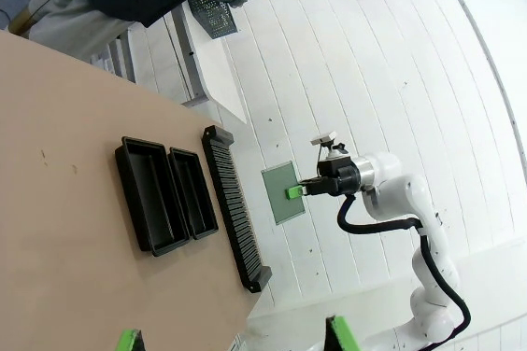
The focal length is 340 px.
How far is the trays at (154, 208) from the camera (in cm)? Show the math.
Actual size ≈ 18.8 cm
Endpoints: (135, 139), (167, 252)
Size in the image = √((167 - 135)² + (252 - 139)²) = 117 px
Depth = focal length × actual size / size in the image = 340 × 18.8 / 117 = 54.6 cm
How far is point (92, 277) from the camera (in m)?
0.38
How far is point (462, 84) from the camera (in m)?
1.69
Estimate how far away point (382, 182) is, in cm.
76.7
